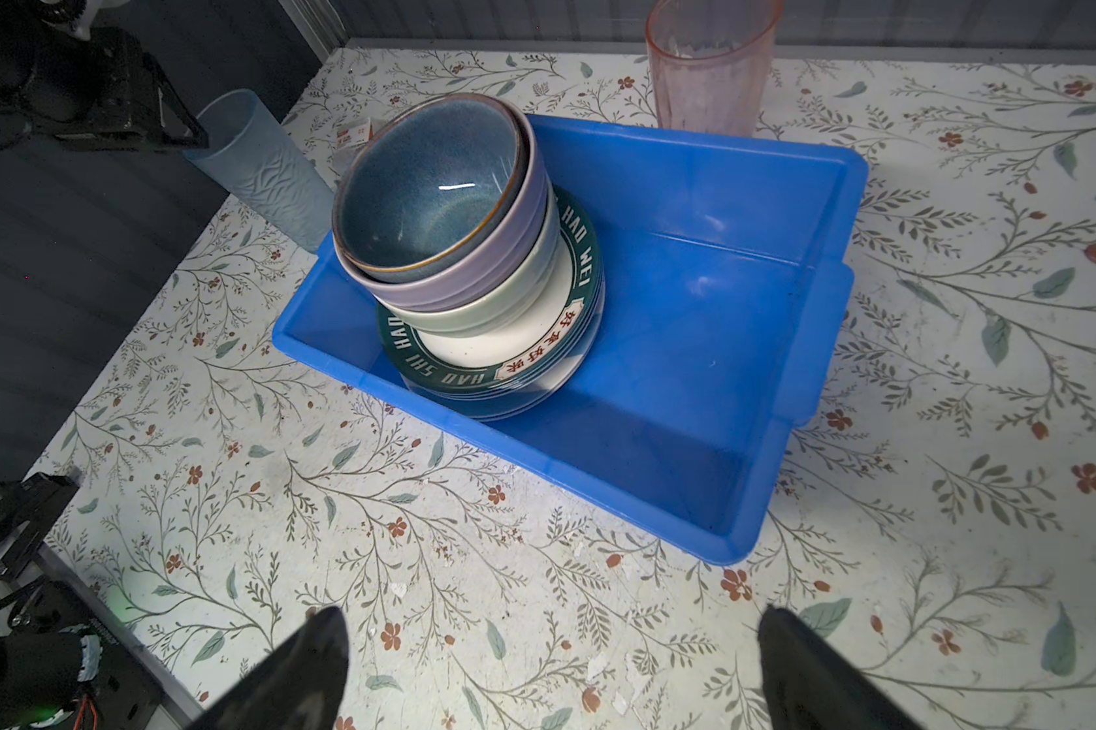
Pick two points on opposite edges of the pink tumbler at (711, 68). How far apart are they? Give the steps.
Physical size ≈ 7.5 cm
Opposite edges: (650, 68), (769, 68)
Size in pixels = 769 − 650 = 119 px
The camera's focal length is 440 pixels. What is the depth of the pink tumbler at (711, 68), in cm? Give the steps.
Depth = focal length × physical size / size in pixels = 440 × 7.5 / 119 = 27.7 cm
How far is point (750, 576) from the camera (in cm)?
28.2
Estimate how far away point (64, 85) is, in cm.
29.8
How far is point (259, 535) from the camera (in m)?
0.394
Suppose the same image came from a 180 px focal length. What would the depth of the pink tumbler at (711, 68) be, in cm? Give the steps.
Depth = focal length × physical size / size in pixels = 180 × 7.5 / 119 = 11.3 cm
